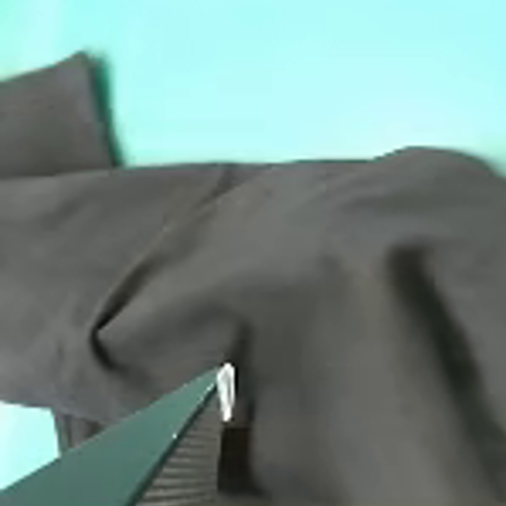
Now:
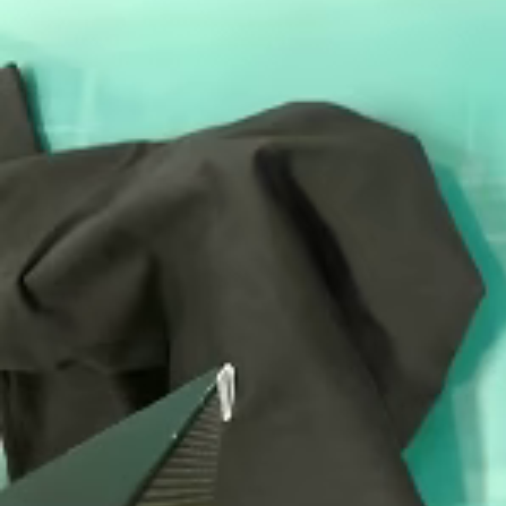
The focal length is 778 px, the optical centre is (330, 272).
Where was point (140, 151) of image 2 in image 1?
[228, 178]
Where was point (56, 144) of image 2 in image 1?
[132, 153]
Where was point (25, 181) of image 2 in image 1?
[100, 203]
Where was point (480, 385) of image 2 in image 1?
out of view
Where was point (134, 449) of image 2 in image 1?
on the gripper
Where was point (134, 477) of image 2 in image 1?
on the gripper
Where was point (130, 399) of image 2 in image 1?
hidden
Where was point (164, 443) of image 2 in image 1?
on the gripper
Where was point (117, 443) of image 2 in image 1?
on the gripper
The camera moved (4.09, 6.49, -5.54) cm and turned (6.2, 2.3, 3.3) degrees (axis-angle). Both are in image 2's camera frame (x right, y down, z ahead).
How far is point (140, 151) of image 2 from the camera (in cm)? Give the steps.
Match in image 1: (228, 178)
Lens distortion: small
With the camera's turn undone = (228, 178) rotated by (-6.2, -2.3, -3.3) degrees = (194, 269)
Parallax in y = 269 - 151 = 118 px
Pixels from centre = 269 - 272 = -3 px
Depth = (focal length * move down - pixels from centre * move ahead) / parallax = (778 * 6.49 - (-3) * (-5.54)) / 118 = (5049.22 - 16.62) / 118 = 5032.6 / 118 = 42.6 cm
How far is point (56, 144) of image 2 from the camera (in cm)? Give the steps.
Match in image 1: (132, 153)
Lens distortion: small
With the camera's turn undone = (132, 153) rotated by (-6.2, -2.3, -3.3) degrees = (96, 250)
Parallax in y = 250 - 144 = 106 px
Pixels from centre = 250 - 272 = -22 px
Depth = (focal length * move down - pixels from centre * move ahead) / parallax = (778 * 6.49 - (-22) * (-5.54)) / 106 = (5049.22 - 121.88) / 106 = 4927.34 / 106 = 46.5 cm
